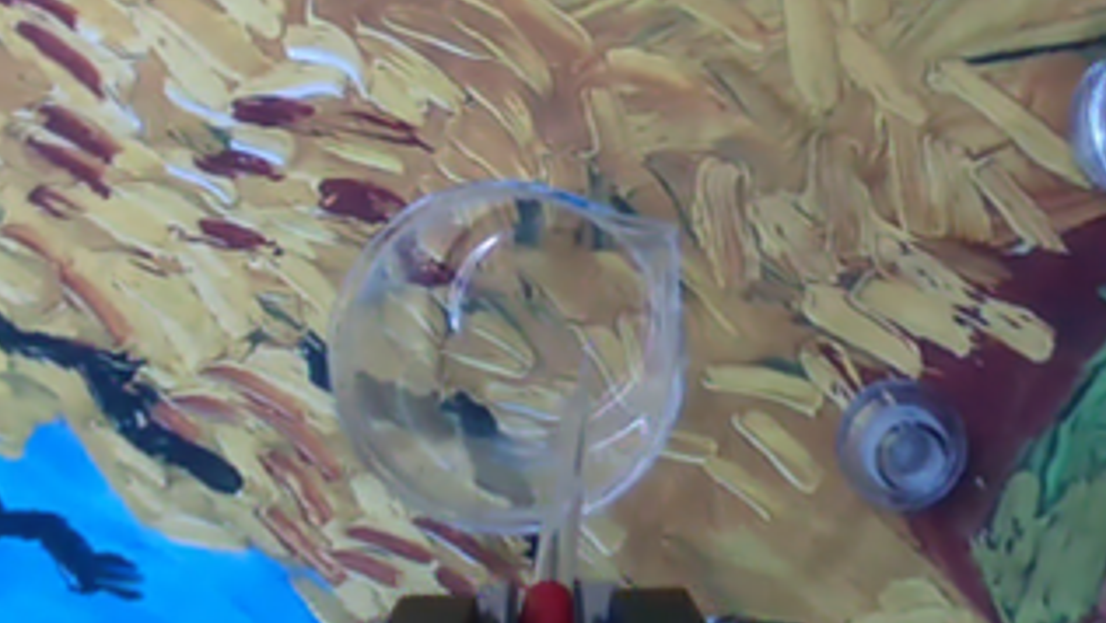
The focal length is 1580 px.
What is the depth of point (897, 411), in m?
0.471
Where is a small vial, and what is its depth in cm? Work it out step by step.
Location: (908, 446)
Edges: (854, 399), (948, 493)
Size in the image = √((948 - 854)² + (493 - 399)²) = 133 px
True size ≈ 3.9 cm
Distance = focal length · true size / size in the image = 1580 · 3.9 / 133 = 46.3 cm
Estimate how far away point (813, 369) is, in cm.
47.6
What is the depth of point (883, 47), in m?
0.475
